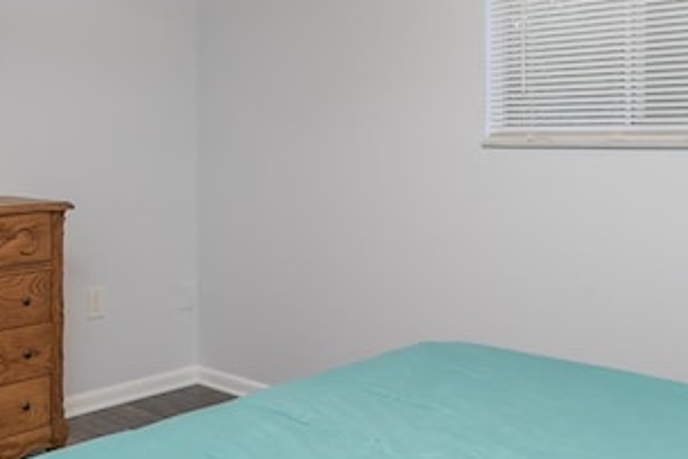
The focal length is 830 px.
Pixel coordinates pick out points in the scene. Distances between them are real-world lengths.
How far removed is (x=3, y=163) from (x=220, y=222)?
1067 mm

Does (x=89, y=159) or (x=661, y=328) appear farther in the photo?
(x=89, y=159)

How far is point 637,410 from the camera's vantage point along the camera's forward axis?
69.4 inches

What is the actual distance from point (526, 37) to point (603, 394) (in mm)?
1417

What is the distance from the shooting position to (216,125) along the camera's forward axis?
150 inches

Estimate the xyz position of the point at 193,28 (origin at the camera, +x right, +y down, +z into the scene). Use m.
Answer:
(-0.71, -0.95, 3.83)

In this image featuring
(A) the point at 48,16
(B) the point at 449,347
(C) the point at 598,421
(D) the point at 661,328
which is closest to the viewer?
(C) the point at 598,421

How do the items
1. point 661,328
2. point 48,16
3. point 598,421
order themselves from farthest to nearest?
point 48,16 → point 661,328 → point 598,421

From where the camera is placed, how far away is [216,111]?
3810mm

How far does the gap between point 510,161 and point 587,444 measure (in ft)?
4.91

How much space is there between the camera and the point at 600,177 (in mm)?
2725

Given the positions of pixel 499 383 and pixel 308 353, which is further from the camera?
pixel 308 353

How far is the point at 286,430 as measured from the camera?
153cm

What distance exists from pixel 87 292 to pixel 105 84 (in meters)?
0.90

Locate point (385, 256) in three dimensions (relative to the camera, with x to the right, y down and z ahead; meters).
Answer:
(0.15, 0.10, 3.27)

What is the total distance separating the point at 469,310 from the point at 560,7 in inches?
42.4

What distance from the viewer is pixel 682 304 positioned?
2606 millimetres

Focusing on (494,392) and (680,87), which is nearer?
(494,392)

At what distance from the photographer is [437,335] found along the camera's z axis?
3.14 meters

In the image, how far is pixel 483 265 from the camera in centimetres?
300

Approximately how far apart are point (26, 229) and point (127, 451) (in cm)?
154

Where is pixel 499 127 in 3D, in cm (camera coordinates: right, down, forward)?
(53, -36, 296)

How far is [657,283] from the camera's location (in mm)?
2645
